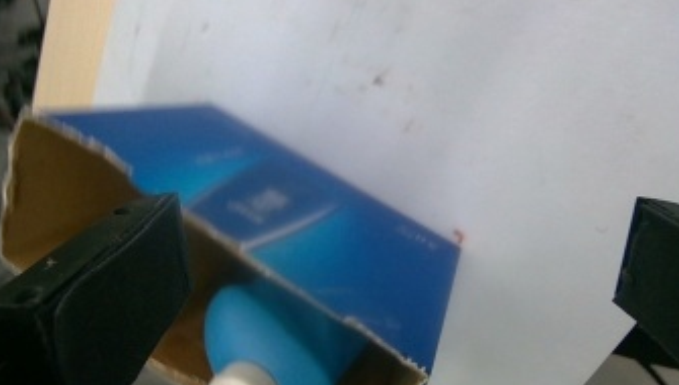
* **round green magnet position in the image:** can't see any round green magnet
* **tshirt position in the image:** not in the image
* **the blue plastic bottle distance from viewpoint:** 21.8 cm
* **sensor-to-pixel x=398, y=11 distance:** 31.5 cm
